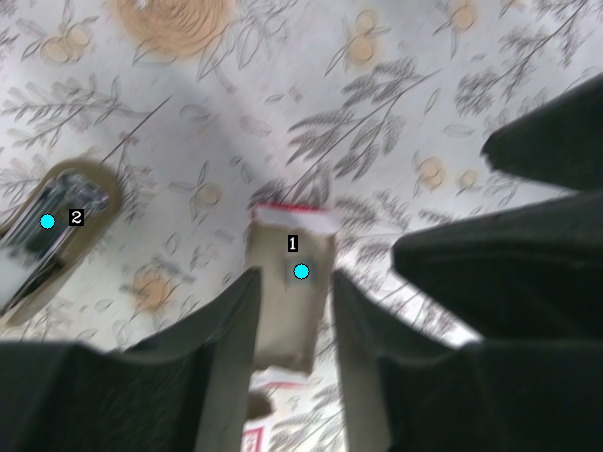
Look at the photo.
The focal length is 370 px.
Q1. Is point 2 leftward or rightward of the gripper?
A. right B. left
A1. B

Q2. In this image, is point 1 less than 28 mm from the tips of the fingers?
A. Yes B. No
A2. A

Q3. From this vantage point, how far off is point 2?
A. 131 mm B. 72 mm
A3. A

